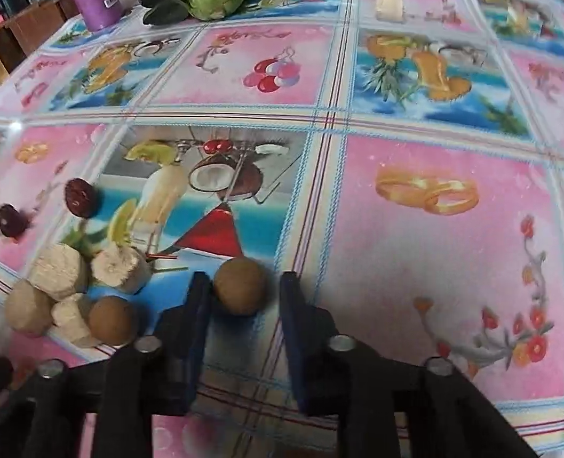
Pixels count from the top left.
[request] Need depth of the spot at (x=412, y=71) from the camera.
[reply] The depth is 20.3 cm.
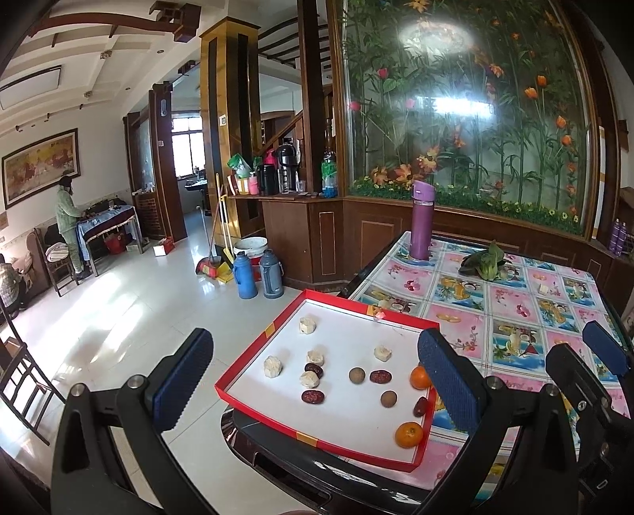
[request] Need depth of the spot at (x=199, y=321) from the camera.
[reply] The depth is 161.4 cm.
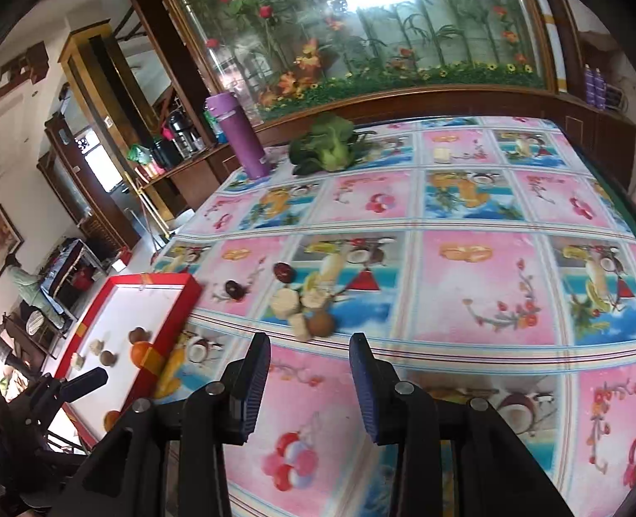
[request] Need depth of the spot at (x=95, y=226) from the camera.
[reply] The depth is 284.3 cm.
